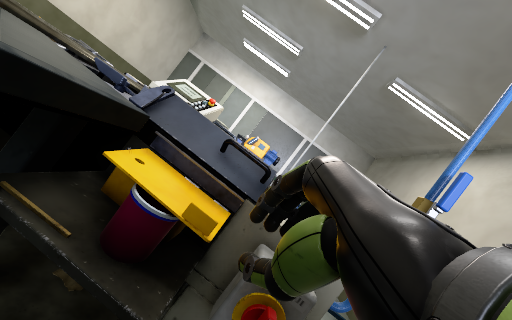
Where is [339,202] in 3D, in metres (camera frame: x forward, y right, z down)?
(0.094, 0.037, 0.019)

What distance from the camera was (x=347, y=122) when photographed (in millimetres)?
4787

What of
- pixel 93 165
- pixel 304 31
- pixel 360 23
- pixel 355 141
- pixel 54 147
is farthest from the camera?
pixel 355 141

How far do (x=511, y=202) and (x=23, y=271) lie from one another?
3.492 meters

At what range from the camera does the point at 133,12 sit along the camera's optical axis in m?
3.845

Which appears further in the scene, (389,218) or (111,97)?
(111,97)

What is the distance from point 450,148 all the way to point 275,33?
3.317 m

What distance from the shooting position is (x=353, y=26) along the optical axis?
8.176 feet

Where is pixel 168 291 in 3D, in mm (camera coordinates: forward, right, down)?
(222, -92, 139)

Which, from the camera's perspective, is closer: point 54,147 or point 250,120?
point 54,147

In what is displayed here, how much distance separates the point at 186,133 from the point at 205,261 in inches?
8.49

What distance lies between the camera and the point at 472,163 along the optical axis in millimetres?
2814

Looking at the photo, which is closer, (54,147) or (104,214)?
(104,214)

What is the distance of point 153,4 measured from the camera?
4.070 meters

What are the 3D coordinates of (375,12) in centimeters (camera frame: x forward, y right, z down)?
(214.4, 122.0, -150.6)

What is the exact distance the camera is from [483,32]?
5.649ft

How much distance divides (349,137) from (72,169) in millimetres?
5825

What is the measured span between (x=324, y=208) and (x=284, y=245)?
0.088 feet

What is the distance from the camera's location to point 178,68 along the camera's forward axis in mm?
5806

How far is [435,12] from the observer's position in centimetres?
182.3

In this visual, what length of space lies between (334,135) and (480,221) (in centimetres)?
361.3

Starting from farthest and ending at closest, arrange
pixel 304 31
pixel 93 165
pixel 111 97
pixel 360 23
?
pixel 304 31
pixel 360 23
pixel 93 165
pixel 111 97

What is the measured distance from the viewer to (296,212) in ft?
0.652
